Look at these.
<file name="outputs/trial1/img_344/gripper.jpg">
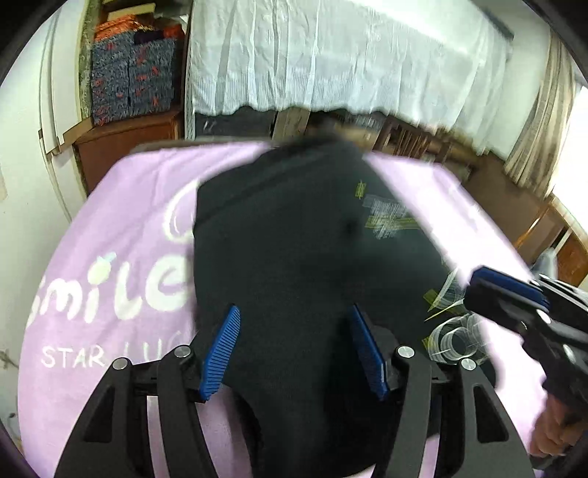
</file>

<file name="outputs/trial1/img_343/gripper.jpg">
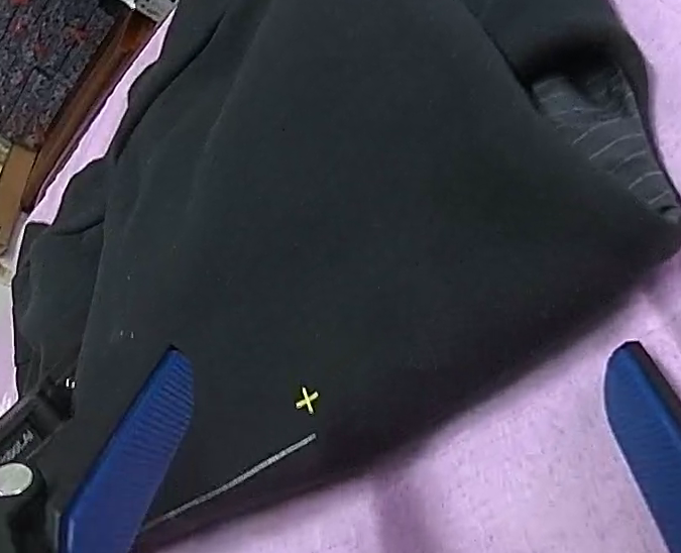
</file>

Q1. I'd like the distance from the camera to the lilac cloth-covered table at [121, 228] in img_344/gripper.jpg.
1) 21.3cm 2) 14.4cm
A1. 1

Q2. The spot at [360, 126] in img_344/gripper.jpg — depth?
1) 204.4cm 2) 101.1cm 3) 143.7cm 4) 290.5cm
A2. 2

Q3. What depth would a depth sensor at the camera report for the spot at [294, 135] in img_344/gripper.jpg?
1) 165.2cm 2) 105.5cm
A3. 2

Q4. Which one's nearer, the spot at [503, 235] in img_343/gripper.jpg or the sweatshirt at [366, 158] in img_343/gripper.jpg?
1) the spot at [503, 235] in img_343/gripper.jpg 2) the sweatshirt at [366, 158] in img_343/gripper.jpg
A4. 1

